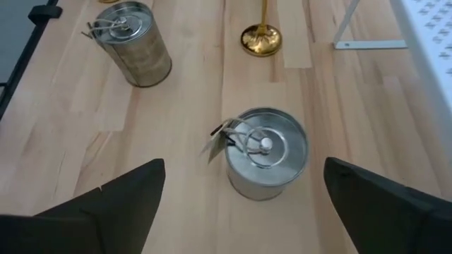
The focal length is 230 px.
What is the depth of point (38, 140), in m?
0.33
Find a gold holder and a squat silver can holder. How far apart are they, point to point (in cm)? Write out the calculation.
Gold holder: at (261, 38), depth ≈ 36.4 cm
Squat silver can holder: at (124, 32), depth ≈ 27.8 cm
Offset across the image ≈ 18.3 cm
Depth offset = 36.4 - 27.8 = 8.6 cm
Distance = √(offset across the image² + depth offset²) = √(18.3² + 8.6²) = 20.2 cm
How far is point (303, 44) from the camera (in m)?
0.37
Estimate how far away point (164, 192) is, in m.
0.28
